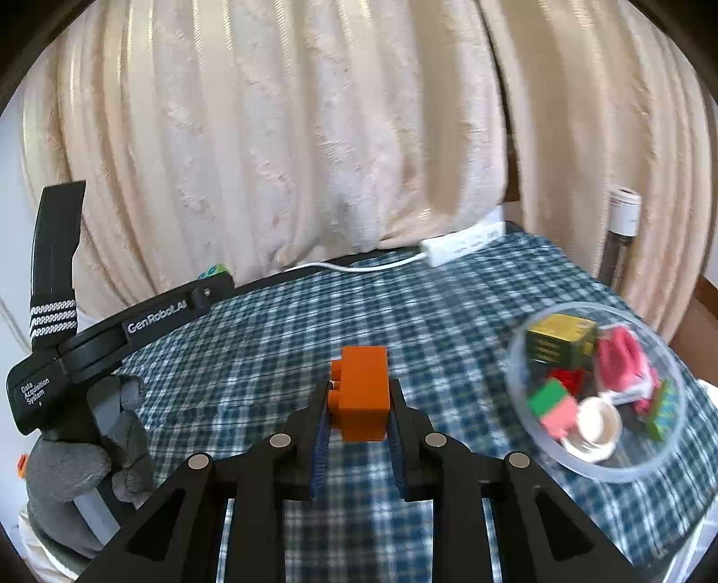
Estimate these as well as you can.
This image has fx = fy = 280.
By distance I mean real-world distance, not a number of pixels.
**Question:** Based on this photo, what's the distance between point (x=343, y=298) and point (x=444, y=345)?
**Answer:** 19.7 cm

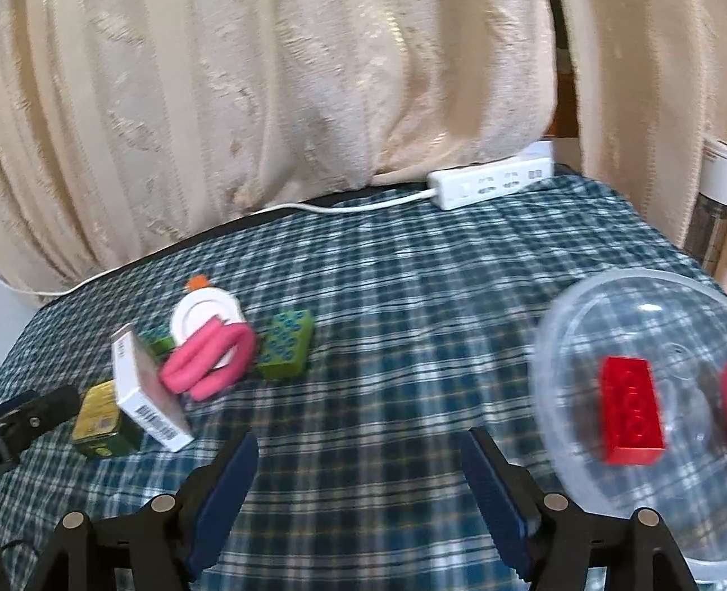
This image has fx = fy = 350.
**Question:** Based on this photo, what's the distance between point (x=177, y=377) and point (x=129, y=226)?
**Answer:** 45.6 cm

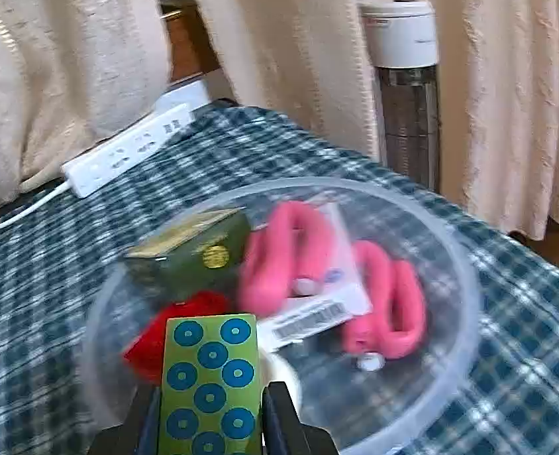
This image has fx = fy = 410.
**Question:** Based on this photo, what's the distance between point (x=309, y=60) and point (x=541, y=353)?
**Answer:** 48.2 cm

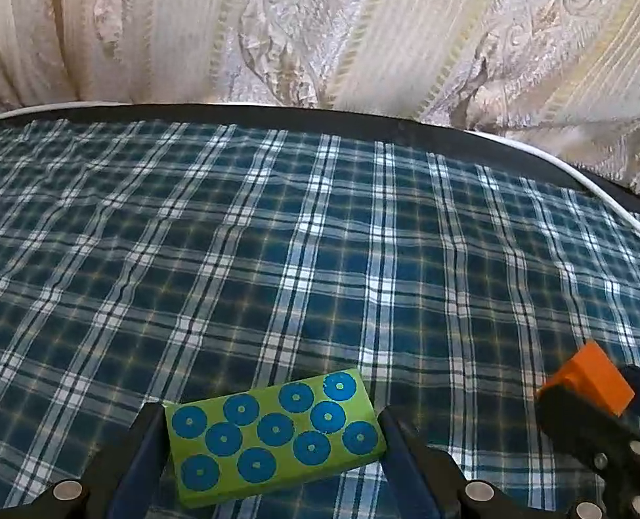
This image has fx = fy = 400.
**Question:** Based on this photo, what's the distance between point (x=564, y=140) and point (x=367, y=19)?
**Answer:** 18.5 cm

